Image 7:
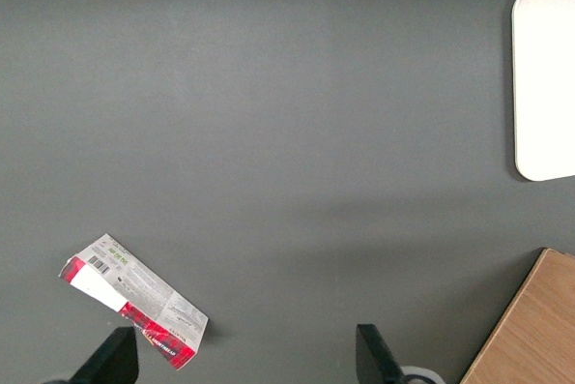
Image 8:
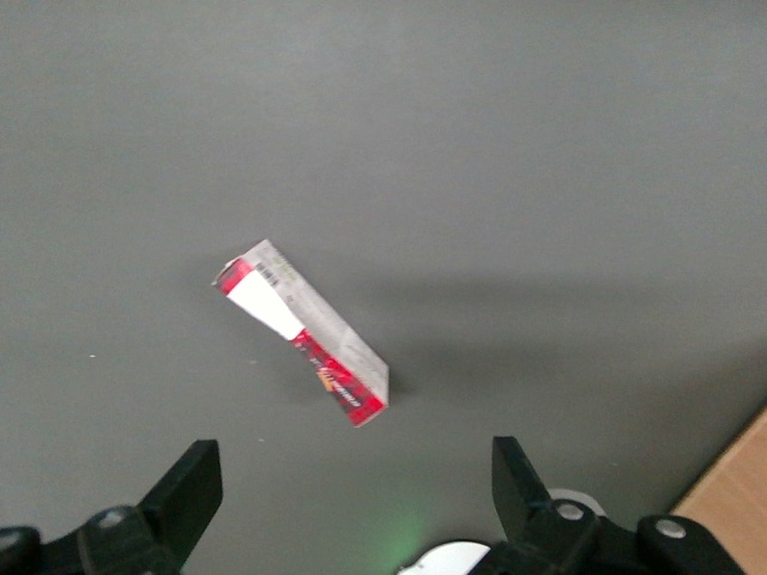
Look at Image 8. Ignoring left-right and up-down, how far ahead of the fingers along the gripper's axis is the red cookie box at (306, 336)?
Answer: 29.1 centimeters.
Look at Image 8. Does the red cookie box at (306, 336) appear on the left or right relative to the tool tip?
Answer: Left.
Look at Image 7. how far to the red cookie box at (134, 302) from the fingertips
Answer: 40.1 centimeters.
